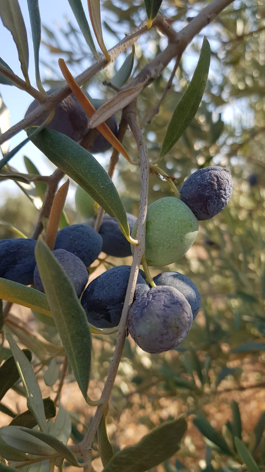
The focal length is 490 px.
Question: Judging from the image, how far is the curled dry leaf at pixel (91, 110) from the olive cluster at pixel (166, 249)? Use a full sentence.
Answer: As the crow flies, the curled dry leaf at pixel (91, 110) to the olive cluster at pixel (166, 249) is 57 millimetres.

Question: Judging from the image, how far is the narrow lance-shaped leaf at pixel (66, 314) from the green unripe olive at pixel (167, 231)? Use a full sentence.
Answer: As the crow flies, the narrow lance-shaped leaf at pixel (66, 314) to the green unripe olive at pixel (167, 231) is 49 millimetres.

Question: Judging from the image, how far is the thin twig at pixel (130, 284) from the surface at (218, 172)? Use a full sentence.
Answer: As the crow flies, the thin twig at pixel (130, 284) to the surface at (218, 172) is 61 millimetres.

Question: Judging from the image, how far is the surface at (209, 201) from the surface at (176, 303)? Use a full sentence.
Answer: As the crow flies, the surface at (209, 201) to the surface at (176, 303) is 47 millimetres.

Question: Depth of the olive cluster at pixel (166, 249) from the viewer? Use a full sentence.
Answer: Relative to the camera, the olive cluster at pixel (166, 249) sits at a depth of 166 millimetres.

